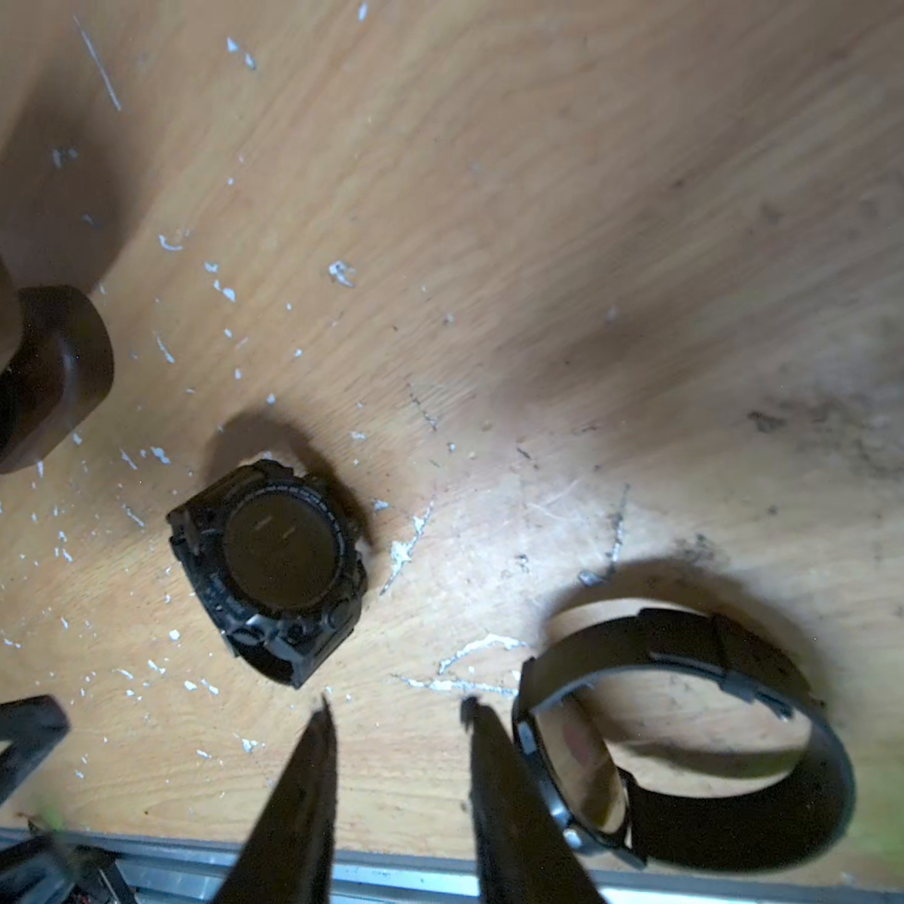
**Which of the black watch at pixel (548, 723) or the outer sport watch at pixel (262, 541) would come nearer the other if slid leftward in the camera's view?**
The black watch

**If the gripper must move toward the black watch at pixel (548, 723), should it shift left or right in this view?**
Right

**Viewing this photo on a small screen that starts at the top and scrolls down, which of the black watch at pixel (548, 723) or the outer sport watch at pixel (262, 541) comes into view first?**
The outer sport watch

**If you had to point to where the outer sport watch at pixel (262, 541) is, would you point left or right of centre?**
Left

